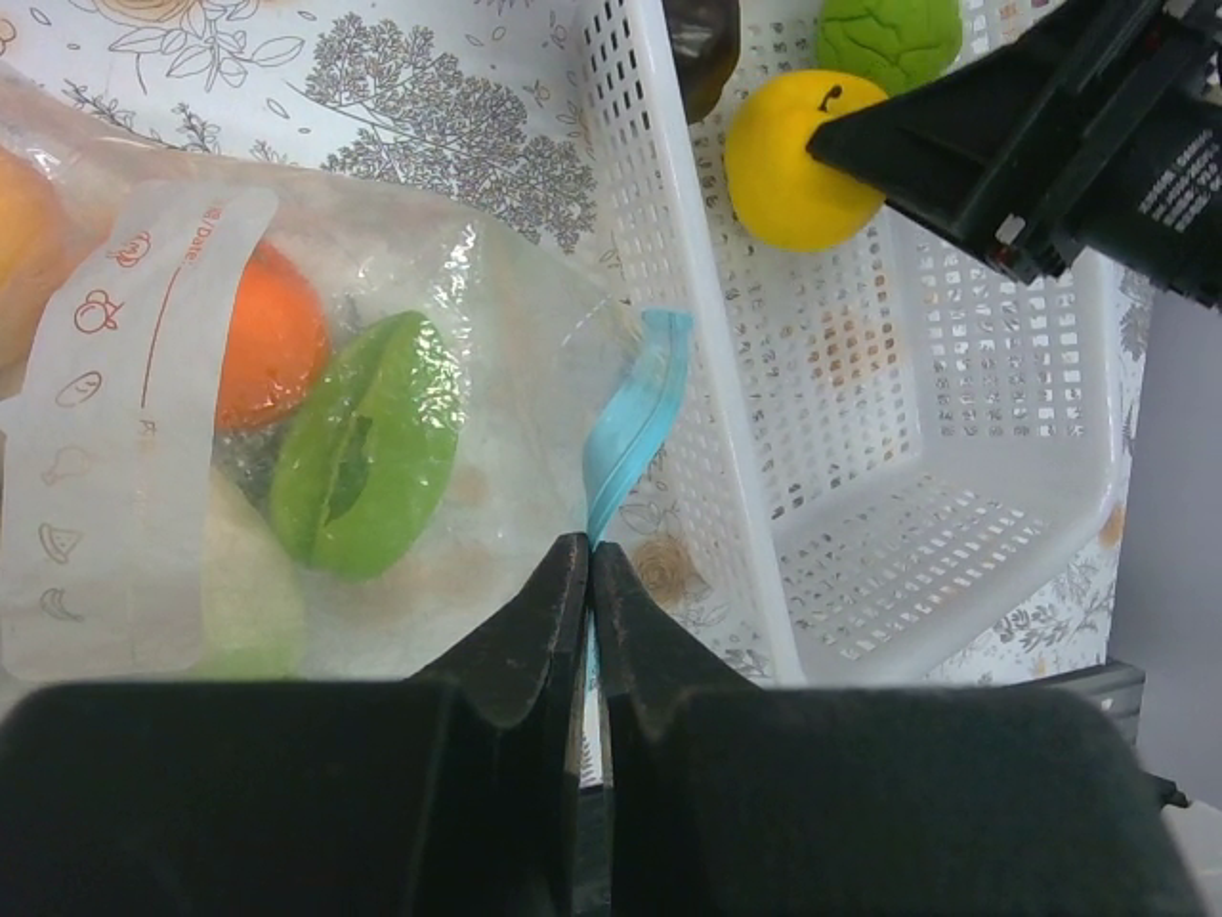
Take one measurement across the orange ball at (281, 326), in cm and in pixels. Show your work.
Actual span ≈ 5.3 cm
Edges: (263, 424), (293, 265)
Span in the image = √((293 − 263)² + (424 − 265)²) = 162 px
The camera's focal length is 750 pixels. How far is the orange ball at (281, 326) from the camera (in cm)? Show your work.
Distance = focal length × actual span / span in the image = 750 × 5.3 / 162 = 24.5 cm
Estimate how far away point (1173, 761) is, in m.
0.660
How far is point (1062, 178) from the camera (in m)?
0.254
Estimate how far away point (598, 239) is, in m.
0.348
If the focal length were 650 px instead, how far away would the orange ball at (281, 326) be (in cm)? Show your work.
Distance = focal length × actual span / span in the image = 650 × 5.3 / 162 = 21.3 cm
